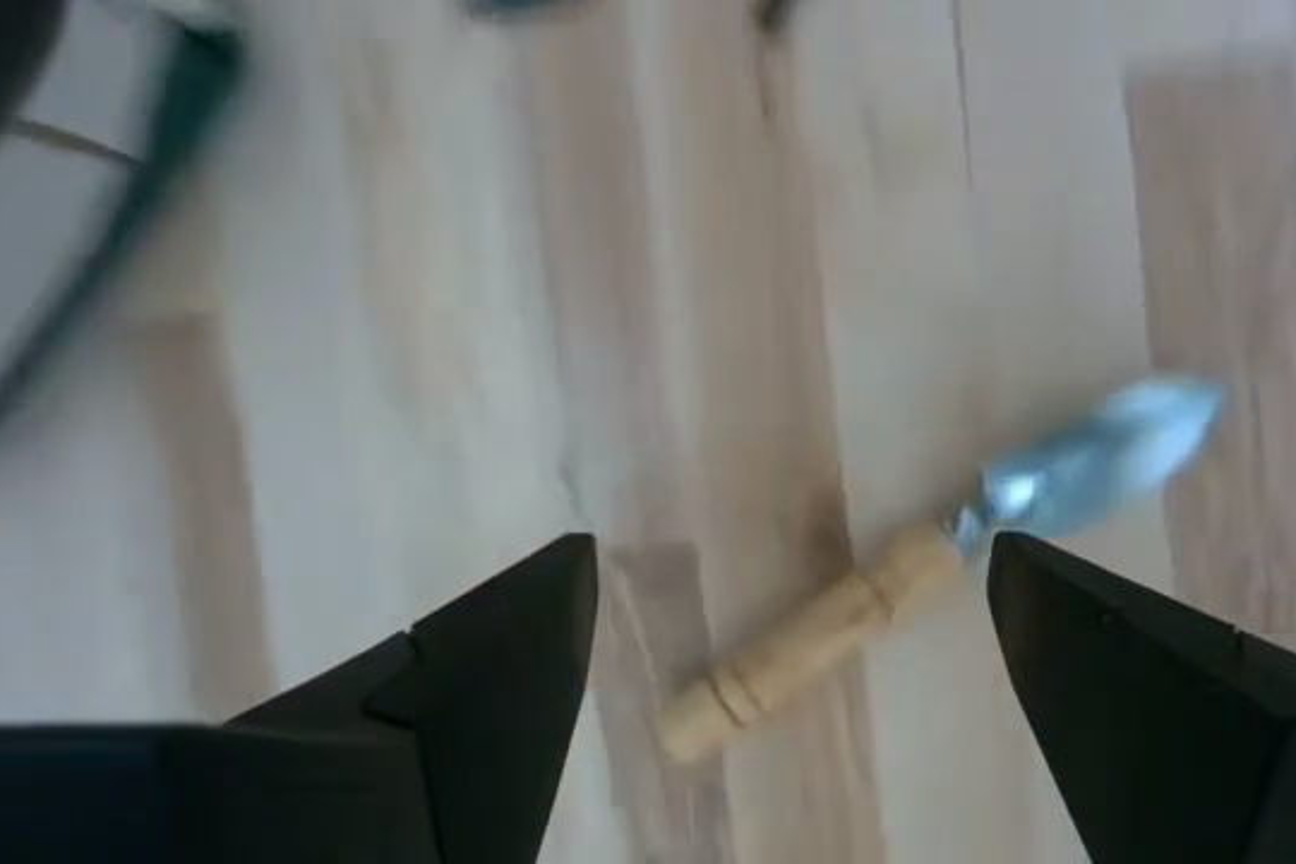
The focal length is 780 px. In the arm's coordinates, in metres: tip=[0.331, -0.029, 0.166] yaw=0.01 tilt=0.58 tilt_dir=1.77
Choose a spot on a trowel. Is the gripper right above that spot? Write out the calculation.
Trowel: pixel (915, 589)
Spot straight below the gripper: (816, 596)
Gap right in the image ~ 0.029 m
Gap up in the image ~ 0.002 m
Image right, in the arm's axes = (cos(yaw), sin(yaw)) = (cos(0.01), sin(0.01)) = (1.000, 0.010)
Image up, in the arm's axes = (-sin(yaw), cos(yaw)) = (-0.010, 1.000)
Move = gap right * image right + gap up * image up = 0.029 * (1.000, 0.010) + 0.002 * (-0.010, 1.000) = (0.029, 0.002) m
New position = tip + move = (0.331, -0.029) + (0.029, 0.002) = (0.360, -0.027) m
Length of the move = sqrt(0.029**2 + 0.002**2) = 0.029 m
Lined up (within 0.02 m)? 0.029 >= 0.02, so no
